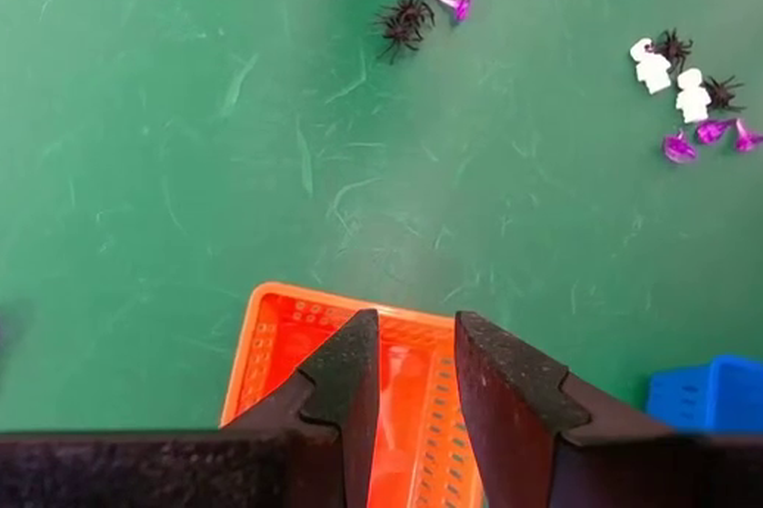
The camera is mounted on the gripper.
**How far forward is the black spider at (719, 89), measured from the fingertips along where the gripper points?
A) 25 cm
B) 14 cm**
A

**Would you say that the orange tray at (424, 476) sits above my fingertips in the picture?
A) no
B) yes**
A

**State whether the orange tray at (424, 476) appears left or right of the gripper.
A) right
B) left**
A

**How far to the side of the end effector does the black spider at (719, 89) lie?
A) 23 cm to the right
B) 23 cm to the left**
A

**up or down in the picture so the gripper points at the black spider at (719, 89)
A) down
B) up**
B

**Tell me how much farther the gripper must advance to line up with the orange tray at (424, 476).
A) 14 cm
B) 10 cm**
B

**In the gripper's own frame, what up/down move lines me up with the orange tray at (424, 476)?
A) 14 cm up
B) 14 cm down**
B

